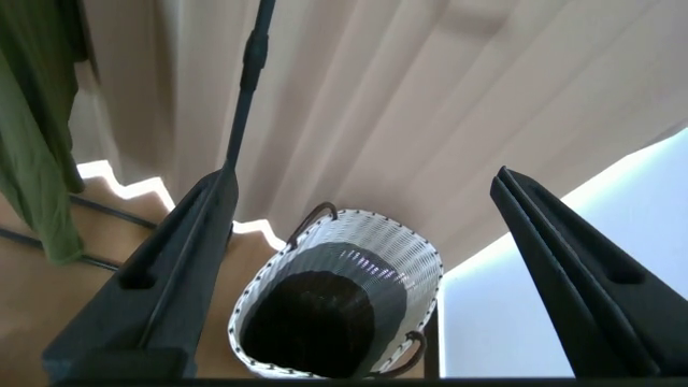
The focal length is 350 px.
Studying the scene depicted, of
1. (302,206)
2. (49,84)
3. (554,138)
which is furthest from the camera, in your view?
(302,206)

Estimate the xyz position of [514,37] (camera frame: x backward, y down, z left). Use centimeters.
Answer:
(-68.5, -31.2, -33.2)

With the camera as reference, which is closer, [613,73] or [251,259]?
[613,73]

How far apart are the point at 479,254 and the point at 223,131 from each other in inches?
33.73

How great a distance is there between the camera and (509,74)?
74.5 centimetres

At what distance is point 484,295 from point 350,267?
0.409 metres

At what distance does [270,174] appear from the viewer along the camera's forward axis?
3.452 feet

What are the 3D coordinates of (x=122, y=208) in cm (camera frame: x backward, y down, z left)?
(-103.2, 3.4, 65.7)

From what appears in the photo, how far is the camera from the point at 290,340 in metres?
1.033

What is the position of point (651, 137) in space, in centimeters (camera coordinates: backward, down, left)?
(-79.5, -13.6, -69.7)

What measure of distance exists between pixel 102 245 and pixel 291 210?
1.786ft

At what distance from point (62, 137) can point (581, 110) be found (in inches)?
41.50

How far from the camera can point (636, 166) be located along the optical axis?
2.595 feet

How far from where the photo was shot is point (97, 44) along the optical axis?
734 mm

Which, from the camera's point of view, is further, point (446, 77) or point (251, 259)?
point (251, 259)

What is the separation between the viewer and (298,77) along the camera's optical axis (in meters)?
0.781

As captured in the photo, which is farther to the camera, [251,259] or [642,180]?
[251,259]

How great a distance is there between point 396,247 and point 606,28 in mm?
635

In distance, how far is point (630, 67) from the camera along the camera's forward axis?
69.6 centimetres

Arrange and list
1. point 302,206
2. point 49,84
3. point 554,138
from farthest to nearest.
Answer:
point 302,206, point 554,138, point 49,84

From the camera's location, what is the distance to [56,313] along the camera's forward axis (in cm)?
85.3

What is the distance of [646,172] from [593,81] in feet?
0.783

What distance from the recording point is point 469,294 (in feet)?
3.638
